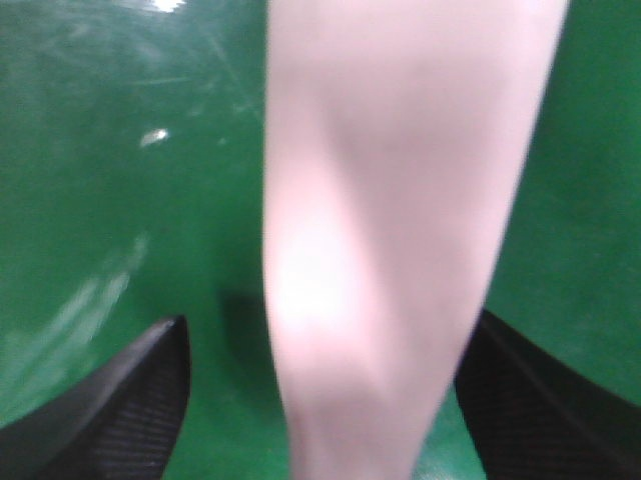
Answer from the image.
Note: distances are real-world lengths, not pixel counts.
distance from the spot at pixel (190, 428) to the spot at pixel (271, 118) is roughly 0.117 metres
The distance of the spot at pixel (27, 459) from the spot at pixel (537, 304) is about 0.139 metres.
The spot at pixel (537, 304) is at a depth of 0.154 metres.
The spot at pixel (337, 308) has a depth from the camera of 0.096 metres.
